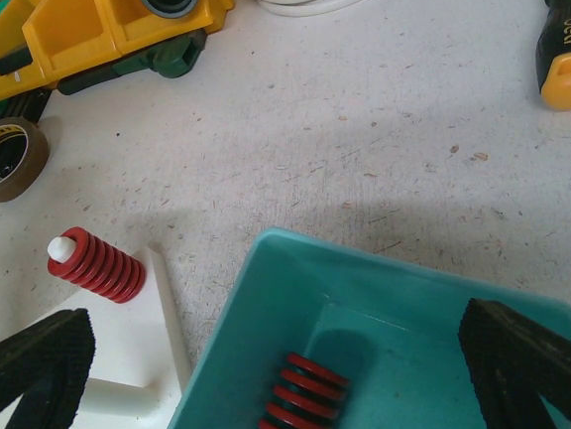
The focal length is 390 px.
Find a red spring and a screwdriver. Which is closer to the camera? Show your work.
Red spring: at (97, 267), depth ≈ 21.7 cm
Screwdriver: at (560, 56), depth ≈ 18.9 cm
Compare the depths: 18.9 < 21.7
Answer: screwdriver
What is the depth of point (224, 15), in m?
0.411
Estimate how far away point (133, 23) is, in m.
0.399
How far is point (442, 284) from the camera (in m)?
0.120
